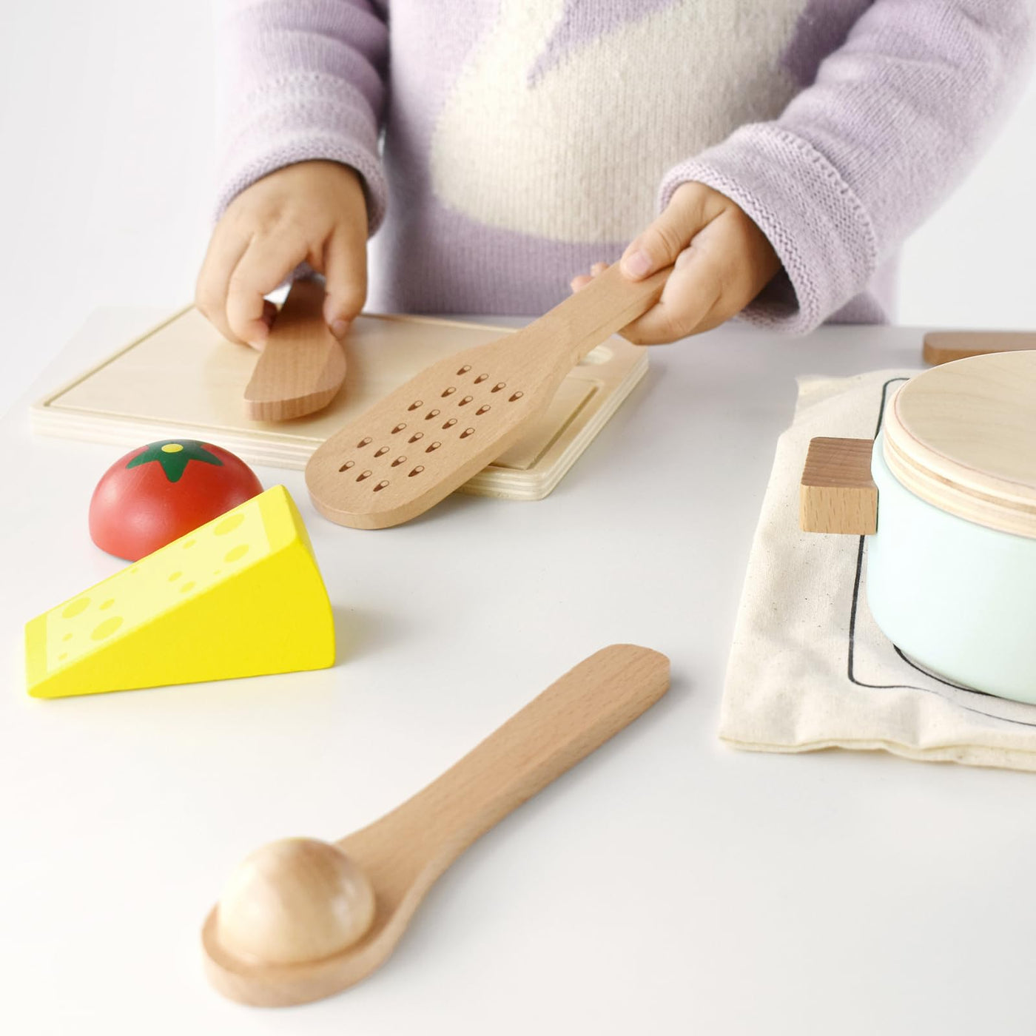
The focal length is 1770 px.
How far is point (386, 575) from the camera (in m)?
0.624
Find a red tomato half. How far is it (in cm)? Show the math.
Pixel: (165, 495)
Opposite edges: (90, 525), (246, 464)
Size in the image = sqrt((246 - 90)^2 + (525 - 464)^2) = 168 px
Real size: about 5.9 cm
Distance = focal length * real size / size in the image = 1770 * 5.9 / 168 = 62.2 cm
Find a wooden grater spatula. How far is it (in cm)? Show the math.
Pixel: (464, 409)
Opposite edges: (321, 512), (666, 269)
Size in the image = sqrt((666 - 321)^2 + (512 - 269)^2) = 422 px
Real size: about 16.2 cm
Distance = focal length * real size / size in the image = 1770 * 16.2 / 422 = 67.9 cm
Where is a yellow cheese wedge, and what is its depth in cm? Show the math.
Pixel: (193, 610)
Opposite edges: (27, 666), (319, 571)
Size in the image = sqrt((319 - 27)^2 + (666 - 571)^2) = 307 px
Real size: about 9.7 cm
Distance = focal length * real size / size in the image = 1770 * 9.7 / 307 = 55.9 cm
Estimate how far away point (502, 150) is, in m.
0.878
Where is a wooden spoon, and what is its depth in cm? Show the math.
Pixel: (409, 847)
Opposite edges: (214, 984), (662, 657)
Size in the image = sqrt((662 - 214)^2 + (984 - 657)^2) = 555 px
Real size: about 15.0 cm
Distance = focal length * real size / size in the image = 1770 * 15.0 / 555 = 47.8 cm
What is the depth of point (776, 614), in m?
0.586
